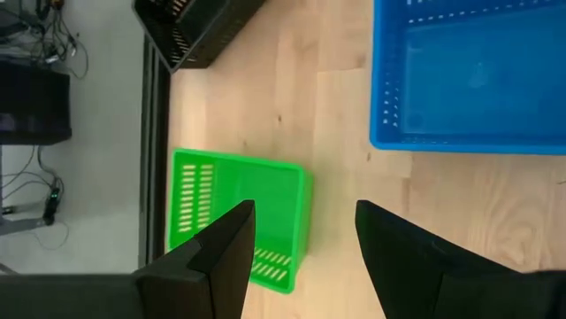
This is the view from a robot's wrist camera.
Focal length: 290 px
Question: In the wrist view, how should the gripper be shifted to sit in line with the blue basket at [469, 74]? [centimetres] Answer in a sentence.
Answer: The offset is 13.8 cm to the right and 4.3 cm up.

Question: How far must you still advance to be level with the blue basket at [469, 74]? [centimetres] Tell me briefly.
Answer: Approx. 14.4 cm.

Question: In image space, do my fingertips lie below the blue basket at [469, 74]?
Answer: Yes.

